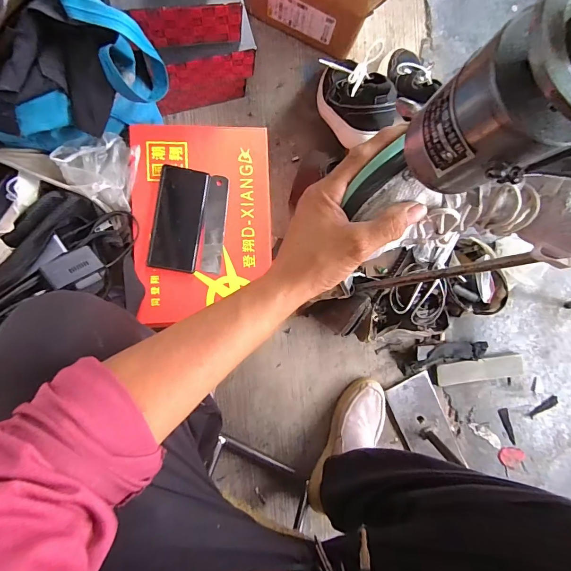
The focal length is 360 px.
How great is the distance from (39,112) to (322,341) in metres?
0.601

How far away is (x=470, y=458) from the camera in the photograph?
779mm

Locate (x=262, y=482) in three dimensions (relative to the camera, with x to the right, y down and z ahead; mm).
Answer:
(-46, 393, 721)

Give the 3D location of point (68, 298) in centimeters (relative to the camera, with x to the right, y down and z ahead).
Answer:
(-19.5, 1.2, 32.4)

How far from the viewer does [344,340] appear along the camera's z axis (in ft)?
2.497

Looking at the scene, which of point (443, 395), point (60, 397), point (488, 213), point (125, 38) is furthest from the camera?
point (443, 395)

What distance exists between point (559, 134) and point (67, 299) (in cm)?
36.0

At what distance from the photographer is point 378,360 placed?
2.539 feet

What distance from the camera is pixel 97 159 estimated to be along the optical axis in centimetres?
55.3

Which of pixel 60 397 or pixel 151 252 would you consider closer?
pixel 60 397

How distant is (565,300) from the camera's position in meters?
0.823

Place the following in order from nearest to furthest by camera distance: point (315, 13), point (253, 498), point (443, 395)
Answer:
point (315, 13) < point (253, 498) < point (443, 395)

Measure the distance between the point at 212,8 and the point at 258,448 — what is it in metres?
0.736

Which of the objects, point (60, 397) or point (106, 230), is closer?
point (60, 397)

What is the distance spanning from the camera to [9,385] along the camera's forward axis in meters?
0.283

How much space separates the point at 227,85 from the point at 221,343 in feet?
1.826

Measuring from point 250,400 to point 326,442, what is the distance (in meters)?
0.181

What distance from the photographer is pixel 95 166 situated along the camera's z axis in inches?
21.69

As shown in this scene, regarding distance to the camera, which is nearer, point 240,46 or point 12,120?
point 12,120

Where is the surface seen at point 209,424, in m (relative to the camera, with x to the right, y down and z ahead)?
(-0.125, 0.229, 0.593)

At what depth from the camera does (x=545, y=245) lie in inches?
12.49

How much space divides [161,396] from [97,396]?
0.041m

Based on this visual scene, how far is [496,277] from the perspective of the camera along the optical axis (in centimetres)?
69.2
